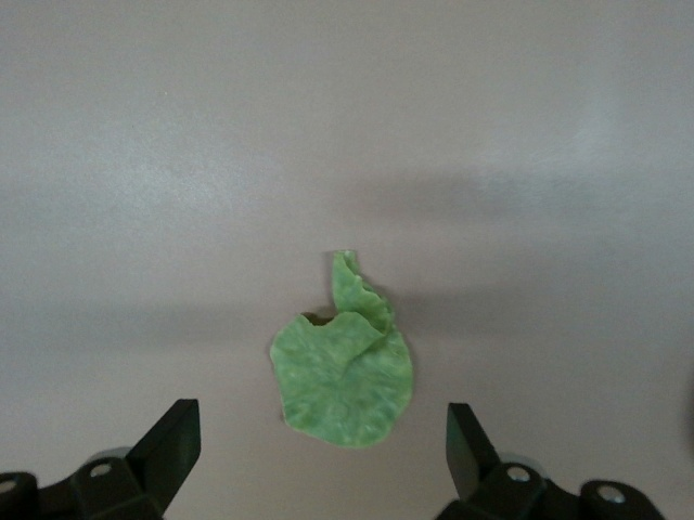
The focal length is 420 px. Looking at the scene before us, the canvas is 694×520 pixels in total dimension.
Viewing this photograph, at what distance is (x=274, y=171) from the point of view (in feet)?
0.968

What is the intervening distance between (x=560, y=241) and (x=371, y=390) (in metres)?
0.182

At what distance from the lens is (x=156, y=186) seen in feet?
0.960

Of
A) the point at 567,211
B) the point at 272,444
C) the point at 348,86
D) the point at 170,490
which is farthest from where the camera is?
the point at 272,444

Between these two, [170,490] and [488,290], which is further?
[488,290]

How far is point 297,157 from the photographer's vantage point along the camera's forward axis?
294 mm

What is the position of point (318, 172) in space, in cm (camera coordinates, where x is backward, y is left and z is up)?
(-29.7, 2.3, 6.5)

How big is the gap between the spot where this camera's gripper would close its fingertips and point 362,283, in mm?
146

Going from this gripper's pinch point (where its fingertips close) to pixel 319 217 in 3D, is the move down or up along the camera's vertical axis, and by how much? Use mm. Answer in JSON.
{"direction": "up", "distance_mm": 96}

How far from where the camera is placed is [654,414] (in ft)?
1.122

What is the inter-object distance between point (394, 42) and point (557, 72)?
11.7 cm

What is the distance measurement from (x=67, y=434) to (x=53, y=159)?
20.7 centimetres

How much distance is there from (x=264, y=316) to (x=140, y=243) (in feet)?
0.336

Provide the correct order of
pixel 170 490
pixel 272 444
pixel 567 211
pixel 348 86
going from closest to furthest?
pixel 170 490 → pixel 348 86 → pixel 567 211 → pixel 272 444

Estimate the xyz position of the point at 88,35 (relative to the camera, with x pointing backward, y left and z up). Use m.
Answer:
(-0.274, 0.172, 0.151)

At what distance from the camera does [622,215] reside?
0.312 meters

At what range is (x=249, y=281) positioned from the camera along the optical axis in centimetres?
30.8

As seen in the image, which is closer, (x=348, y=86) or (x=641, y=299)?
(x=348, y=86)

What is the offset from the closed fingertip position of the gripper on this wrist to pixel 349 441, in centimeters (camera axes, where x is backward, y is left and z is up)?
(-16.7, -1.0, -7.8)

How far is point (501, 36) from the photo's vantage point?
11.28 inches

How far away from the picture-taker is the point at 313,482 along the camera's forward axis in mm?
338

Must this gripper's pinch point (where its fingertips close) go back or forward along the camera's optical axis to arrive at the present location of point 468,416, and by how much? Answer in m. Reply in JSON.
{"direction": "back", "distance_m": 0.027}

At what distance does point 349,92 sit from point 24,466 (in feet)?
1.228

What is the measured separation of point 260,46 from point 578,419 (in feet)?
1.222

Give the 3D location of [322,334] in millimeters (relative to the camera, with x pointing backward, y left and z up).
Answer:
(-301, 20, -50)

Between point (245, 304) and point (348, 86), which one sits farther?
point (245, 304)

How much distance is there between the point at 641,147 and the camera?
11.97 inches
